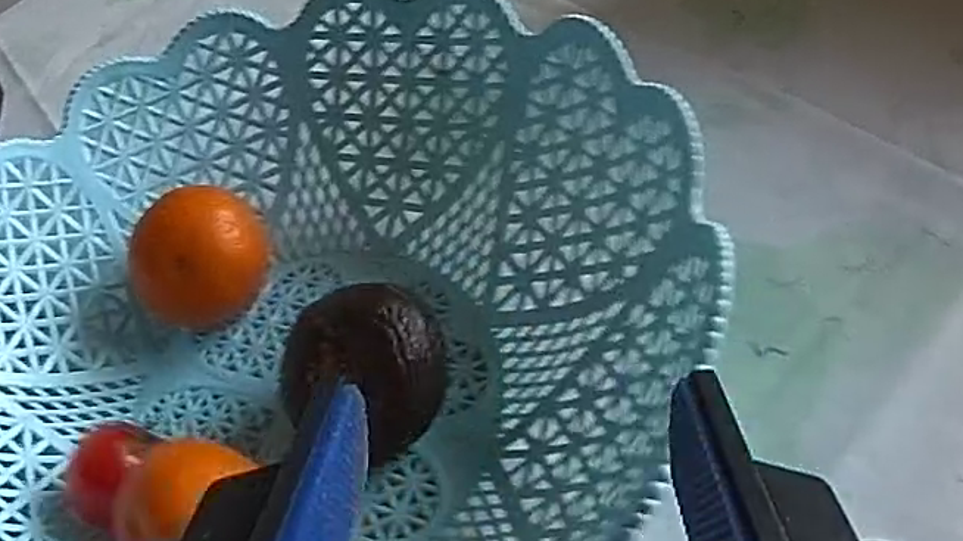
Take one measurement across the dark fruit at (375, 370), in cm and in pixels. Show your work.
Actual span ~ 3.9 cm
Edges: (294, 324), (440, 407)
Apparent span = sqrt((440 - 294)**2 + (407 - 324)**2) = 168 px
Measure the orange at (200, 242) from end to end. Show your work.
Actual span ~ 3.8 cm
Edges: (200, 186), (200, 327)
Apparent span = 327 - 186 = 141 px
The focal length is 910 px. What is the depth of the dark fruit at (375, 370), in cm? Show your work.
Depth = focal length * actual span / apparent span = 910 * 3.9 / 168 = 21.1 cm
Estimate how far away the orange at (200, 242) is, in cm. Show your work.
Depth = focal length * actual span / apparent span = 910 * 3.8 / 141 = 24.5 cm
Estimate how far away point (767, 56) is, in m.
0.292
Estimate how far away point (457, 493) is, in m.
0.198
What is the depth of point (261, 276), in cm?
24.1
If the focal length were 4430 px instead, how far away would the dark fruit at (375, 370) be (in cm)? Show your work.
Depth = focal length * actual span / apparent span = 4430 * 3.9 / 168 = 102.8 cm
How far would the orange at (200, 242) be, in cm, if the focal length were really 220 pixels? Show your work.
Depth = focal length * actual span / apparent span = 220 * 3.8 / 141 = 5.9 cm
